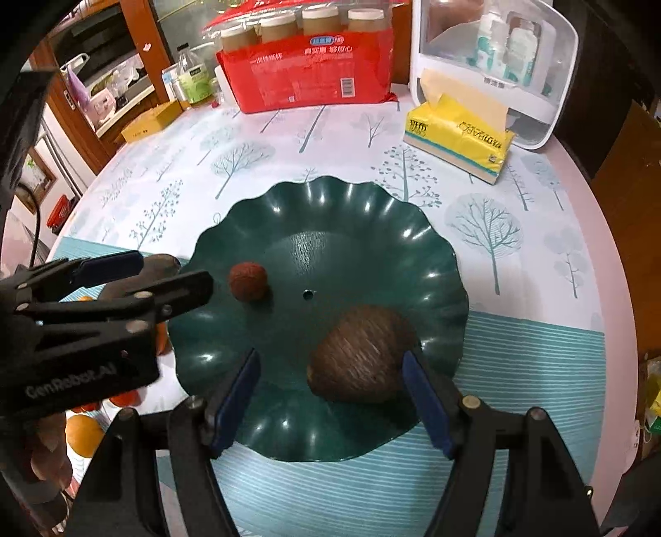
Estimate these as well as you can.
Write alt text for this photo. A black robotic gripper reaches over a dark green scalloped plate holding a small reddish fruit and a larger brown one.
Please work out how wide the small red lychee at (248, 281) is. 1.2 in
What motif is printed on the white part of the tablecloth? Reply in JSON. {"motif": "trees"}
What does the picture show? A gripper's view of a table with two fruits on a wavy-edged green plate, with a red package and a yellow pack behind it.
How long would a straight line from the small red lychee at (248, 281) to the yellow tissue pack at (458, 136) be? 11.0 in
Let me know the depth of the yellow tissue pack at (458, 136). 9.2 in
